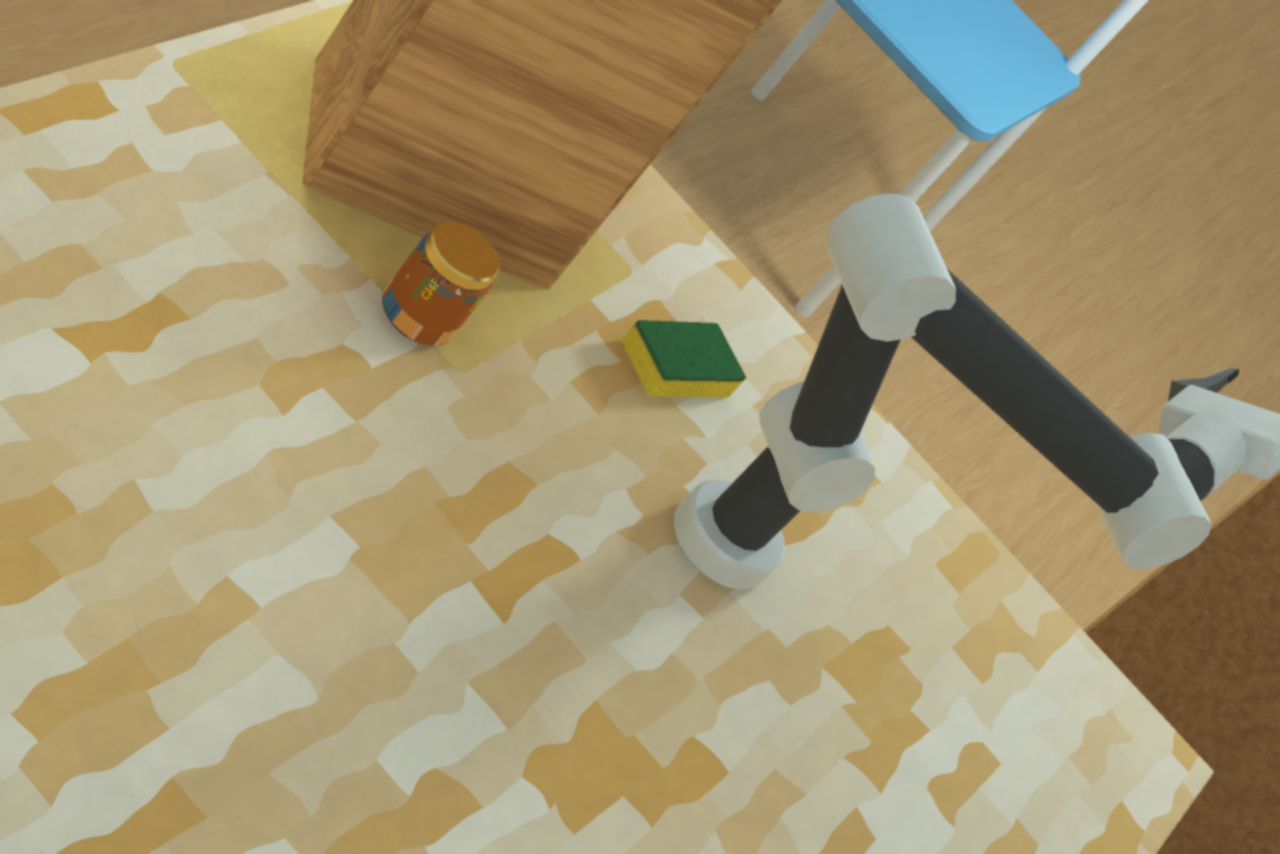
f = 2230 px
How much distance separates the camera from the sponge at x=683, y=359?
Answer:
218 cm
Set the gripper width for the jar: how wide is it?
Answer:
7 cm
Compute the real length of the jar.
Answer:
11 cm
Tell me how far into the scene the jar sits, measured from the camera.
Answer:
197 cm
